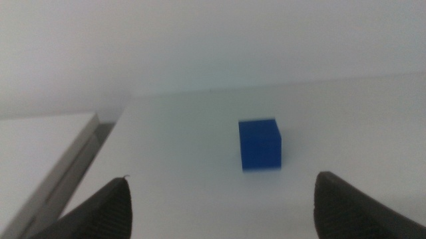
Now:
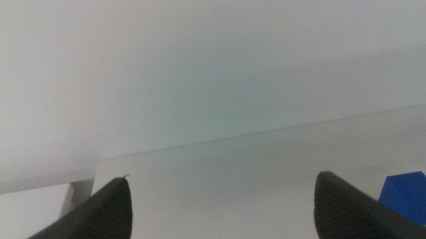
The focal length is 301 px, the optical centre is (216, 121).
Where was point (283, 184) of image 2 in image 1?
[346, 125]
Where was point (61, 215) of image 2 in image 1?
[75, 139]
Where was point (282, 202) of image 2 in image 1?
[344, 141]
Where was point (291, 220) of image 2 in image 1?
[357, 158]
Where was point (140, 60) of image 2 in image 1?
out of view
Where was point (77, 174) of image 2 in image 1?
[102, 115]
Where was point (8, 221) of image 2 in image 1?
[18, 139]
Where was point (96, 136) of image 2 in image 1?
[126, 66]
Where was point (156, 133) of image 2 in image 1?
[192, 71]
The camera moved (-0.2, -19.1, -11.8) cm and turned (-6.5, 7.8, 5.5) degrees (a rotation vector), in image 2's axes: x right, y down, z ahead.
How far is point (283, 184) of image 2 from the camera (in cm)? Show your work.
Match in image 1: (346, 125)
Lens distortion: small
With the camera's turn undone = (346, 125) rotated by (6.5, -7.8, -5.5) degrees = (299, 81)
Parallax in y = 81 - 184 = -103 px
Pixels from centre = 81 - 121 = -40 px
Depth = (focal length * move down - pixels from centre * move ahead) / parallax = (301 * (-19.1) - (-40) * (-11.8)) / (-103) = (-5749.1 - 472) / (-103) = -6221.1 / (-103) = 60.4 cm
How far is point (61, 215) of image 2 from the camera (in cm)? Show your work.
Match in image 1: (75, 139)
Lens distortion: small
With the camera's turn undone = (75, 139) rotated by (6.5, -7.8, -5.5) degrees = (23, 121)
Parallax in y = 121 - 215 = -94 px
Pixels from centre = 121 - 121 = 0 px
Depth = (focal length * move down - pixels from centre * move ahead) / parallax = (301 * (-19.1) - 0 * (-11.8)) / (-94) = (-5749.1 - 0) / (-94) = -5749.1 / (-94) = 61.2 cm
